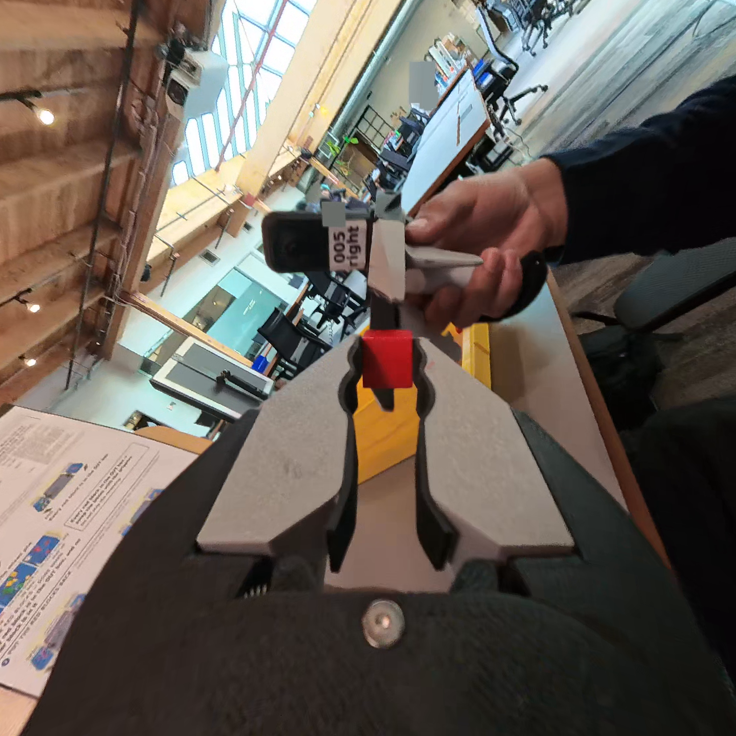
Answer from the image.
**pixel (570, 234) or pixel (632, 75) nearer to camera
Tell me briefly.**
Closer: pixel (570, 234)

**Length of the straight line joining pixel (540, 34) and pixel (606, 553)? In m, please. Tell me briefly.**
About 6.44 m, straight-line.

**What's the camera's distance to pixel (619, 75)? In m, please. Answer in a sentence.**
Pixel (619, 75) sits about 2.43 m away.

